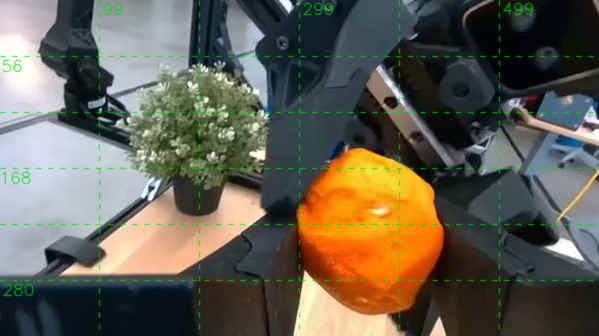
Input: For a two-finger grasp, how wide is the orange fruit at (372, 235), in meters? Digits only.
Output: 0.035
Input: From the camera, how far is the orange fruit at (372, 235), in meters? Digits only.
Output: 0.079
